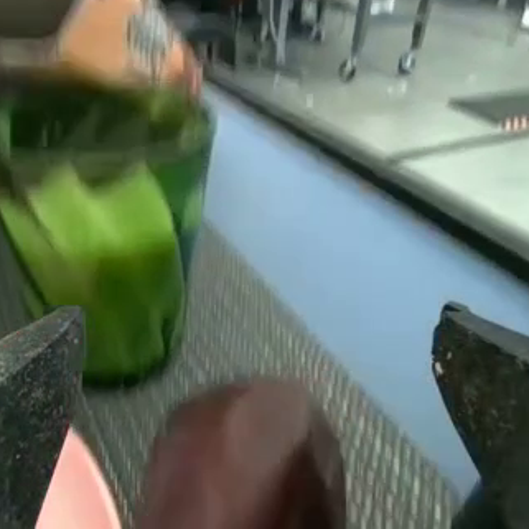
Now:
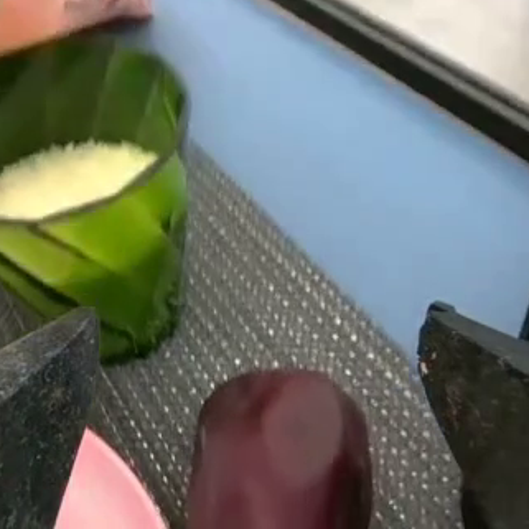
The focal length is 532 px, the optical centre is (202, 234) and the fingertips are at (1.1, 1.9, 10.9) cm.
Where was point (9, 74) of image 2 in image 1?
[66, 123]
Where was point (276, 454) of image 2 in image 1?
[233, 440]
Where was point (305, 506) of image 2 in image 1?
[259, 498]
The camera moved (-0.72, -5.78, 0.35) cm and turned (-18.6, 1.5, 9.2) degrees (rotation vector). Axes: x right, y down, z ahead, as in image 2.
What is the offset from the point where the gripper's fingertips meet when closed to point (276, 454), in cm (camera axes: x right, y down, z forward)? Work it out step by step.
Match in image 1: (233, 440)
Lens distortion: small
Corrected for the turn = (233, 440) rotated by (18.6, -1.5, -9.2) degrees = (234, 252)
Parallax in y = 252 - 454 = -202 px
Pixels from centre = 252 - 234 = 18 px
Depth = (focal length · move down - pixels from centre · move ahead) / parallax = (532 · (-5.78) - 18 · 0.35) / (-202) = (-3074.96 - 6.3) / (-202) = -3081.26 / (-202) = 15.3 cm
Right of the camera = (x - centre x) · depth / focal length = (276 - 202) · 15.3 / 532 = 2.1 cm
Down from the camera = (y - centre y) · depth / focal length = (454 - 234) · 15.3 / 532 = 6.3 cm
Offset = (right, down, depth) - fingertips = (2.1, 6.3, 15.3) - (1.1, 1.9, 10.9) = (1.0, 4.4, 4.4) cm
Between the fingers? no
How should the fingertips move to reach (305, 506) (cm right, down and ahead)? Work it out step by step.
Match in image 1: (259, 498)
Lens distortion: small
Corrected for the turn = (259, 498) rotated by (18.6, -1.5, -9.2) degrees = (265, 297)
Parallax in y = 297 - 506 = -209 px
Pixels from centre = 297 - 234 = 63 px
Depth = (focal length · move down - pixels from centre · move ahead) / parallax = (532 · (-5.78) - 63 · 0.35) / (-209) = (-3074.96 - 22.05) / (-209) = -3097.01 / (-209) = 14.8 cm
Right of the camera = (x - centre x) · depth / focal length = (305 - 202) · 14.8 / 532 = 2.9 cm
Down from the camera = (y - centre y) · depth / focal length = (506 - 234) · 14.8 / 532 = 7.6 cm
Offset = (right, down, depth) - fingertips = (2.9, 7.6, 14.8) - (1.1, 1.9, 10.9) = (1.8, 5.7, 3.9) cm
Between the fingers? no
